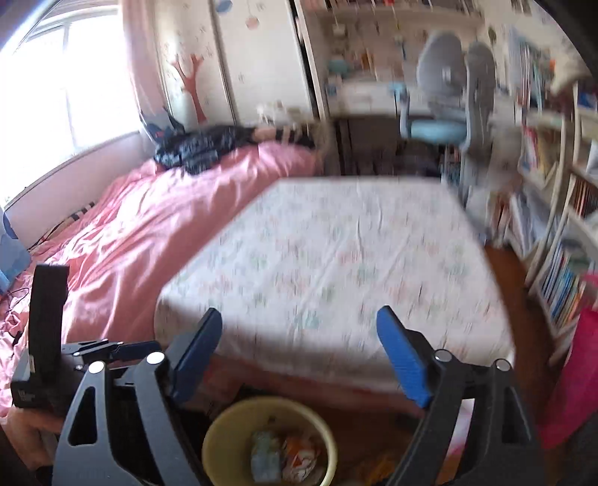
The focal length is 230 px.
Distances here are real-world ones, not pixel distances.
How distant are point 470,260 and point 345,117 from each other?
1.689m

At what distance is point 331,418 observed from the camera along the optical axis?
0.471m

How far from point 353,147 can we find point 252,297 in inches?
70.47

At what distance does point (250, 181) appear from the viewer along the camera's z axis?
25.65 inches

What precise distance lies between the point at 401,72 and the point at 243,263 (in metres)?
1.827

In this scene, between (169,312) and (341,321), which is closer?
(341,321)

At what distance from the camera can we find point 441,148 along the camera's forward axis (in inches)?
55.95

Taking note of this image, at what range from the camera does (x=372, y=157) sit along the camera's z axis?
1561mm

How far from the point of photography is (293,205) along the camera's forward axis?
53.4 centimetres

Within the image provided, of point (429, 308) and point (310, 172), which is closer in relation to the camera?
point (429, 308)

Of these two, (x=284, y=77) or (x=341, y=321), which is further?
(x=284, y=77)

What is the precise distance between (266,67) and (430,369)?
5.271ft

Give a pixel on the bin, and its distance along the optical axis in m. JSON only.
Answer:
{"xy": [212, 440], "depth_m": 0.276}

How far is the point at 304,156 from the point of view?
2.843 ft

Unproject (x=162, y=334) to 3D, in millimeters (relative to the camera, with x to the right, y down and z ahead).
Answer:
(-231, 140, 322)

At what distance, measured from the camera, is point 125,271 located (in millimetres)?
343

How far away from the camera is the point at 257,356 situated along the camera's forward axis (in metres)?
0.266

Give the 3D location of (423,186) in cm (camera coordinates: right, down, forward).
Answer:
(31.9, -16.7, 51.2)
